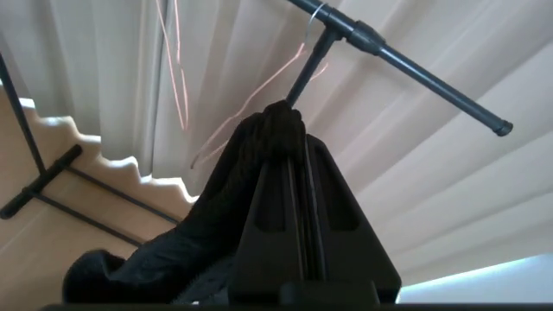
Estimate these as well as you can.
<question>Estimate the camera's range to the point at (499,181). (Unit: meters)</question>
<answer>0.781 meters or so.</answer>
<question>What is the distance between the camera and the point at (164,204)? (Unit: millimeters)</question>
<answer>It's roughly 1386 millimeters from the lens.</answer>
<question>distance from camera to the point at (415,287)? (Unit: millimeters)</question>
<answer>It's about 1421 millimeters away.</answer>
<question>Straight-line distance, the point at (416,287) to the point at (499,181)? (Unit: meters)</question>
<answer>Roughly 0.877 meters.</answer>
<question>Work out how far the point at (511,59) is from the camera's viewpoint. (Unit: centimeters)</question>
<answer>Around 55.6 centimeters.</answer>
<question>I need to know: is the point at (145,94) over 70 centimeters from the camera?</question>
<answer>yes</answer>
